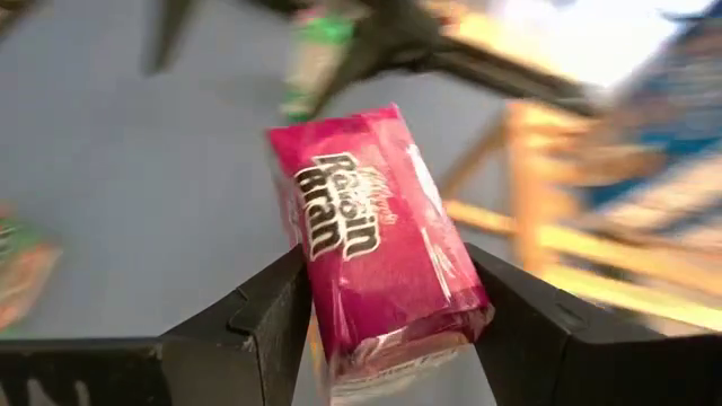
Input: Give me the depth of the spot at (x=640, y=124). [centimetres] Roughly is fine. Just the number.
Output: 22
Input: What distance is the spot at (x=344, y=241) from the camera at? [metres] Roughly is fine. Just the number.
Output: 0.08
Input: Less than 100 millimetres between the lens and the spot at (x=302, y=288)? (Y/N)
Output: Y.
